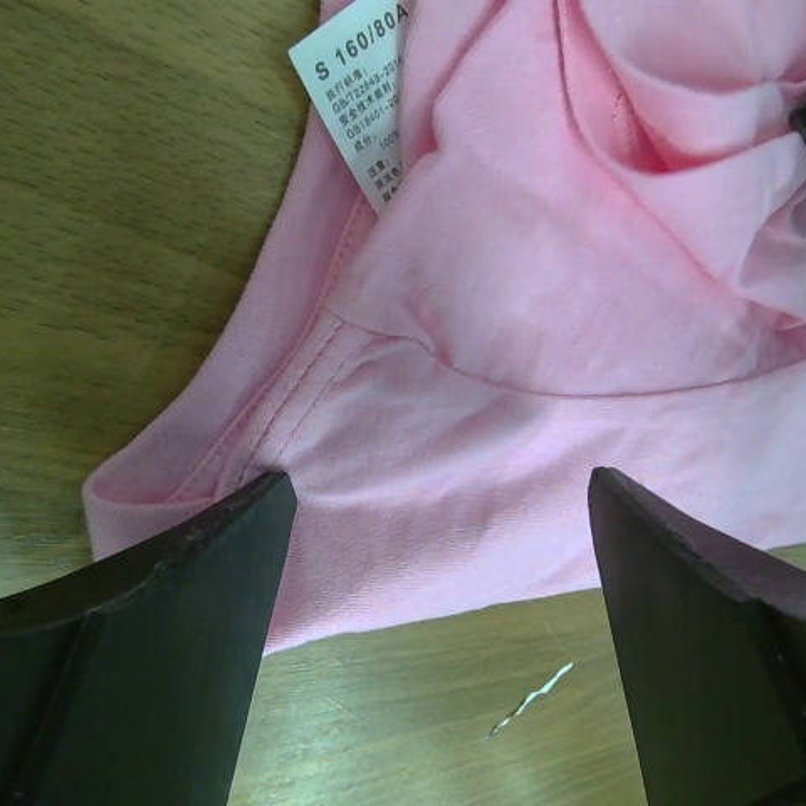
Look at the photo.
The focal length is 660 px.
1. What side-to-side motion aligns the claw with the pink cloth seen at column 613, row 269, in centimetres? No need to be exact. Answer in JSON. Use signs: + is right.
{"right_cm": 5}
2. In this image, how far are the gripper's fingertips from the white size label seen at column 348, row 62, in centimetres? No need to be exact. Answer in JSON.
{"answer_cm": 9}
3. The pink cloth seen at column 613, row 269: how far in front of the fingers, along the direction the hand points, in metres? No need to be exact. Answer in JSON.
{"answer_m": 0.06}
